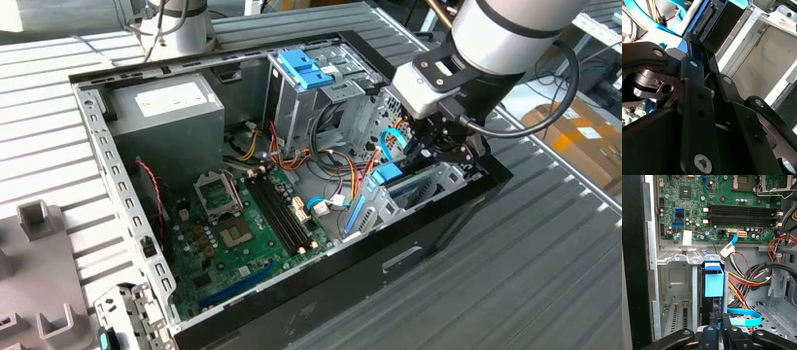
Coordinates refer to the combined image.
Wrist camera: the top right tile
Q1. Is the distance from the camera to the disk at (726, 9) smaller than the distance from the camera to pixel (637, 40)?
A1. yep

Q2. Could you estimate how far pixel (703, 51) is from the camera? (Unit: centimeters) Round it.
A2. 15

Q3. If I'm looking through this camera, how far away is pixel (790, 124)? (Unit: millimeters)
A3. 172

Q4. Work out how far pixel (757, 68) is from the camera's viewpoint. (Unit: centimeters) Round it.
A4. 27

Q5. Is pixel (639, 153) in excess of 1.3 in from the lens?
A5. yep

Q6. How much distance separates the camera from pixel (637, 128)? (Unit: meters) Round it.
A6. 0.08

